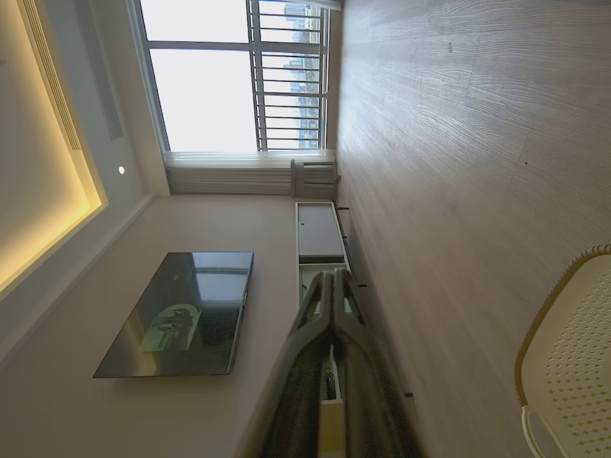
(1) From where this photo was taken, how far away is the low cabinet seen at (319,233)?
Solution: Approx. 2.35 metres
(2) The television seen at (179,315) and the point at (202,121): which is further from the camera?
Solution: The point at (202,121)
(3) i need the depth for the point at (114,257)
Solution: Approx. 2.75 metres
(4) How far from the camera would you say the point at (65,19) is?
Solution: Approx. 3.00 metres
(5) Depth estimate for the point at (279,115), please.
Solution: Approx. 3.77 metres
